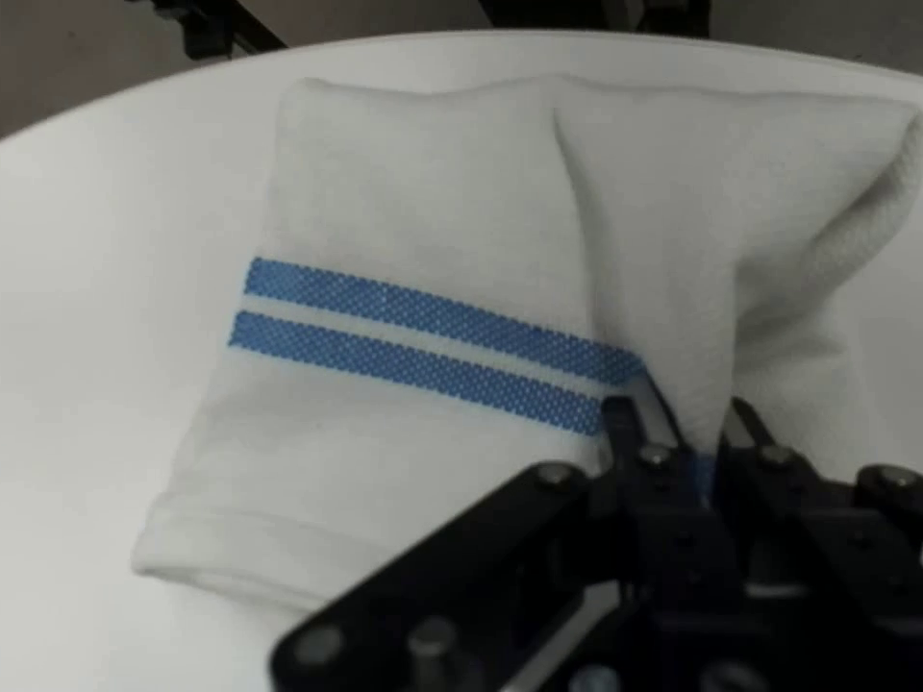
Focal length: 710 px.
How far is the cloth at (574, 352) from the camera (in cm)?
18.1
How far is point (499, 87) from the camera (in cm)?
17.9
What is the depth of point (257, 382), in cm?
18.8
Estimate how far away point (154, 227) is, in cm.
23.5
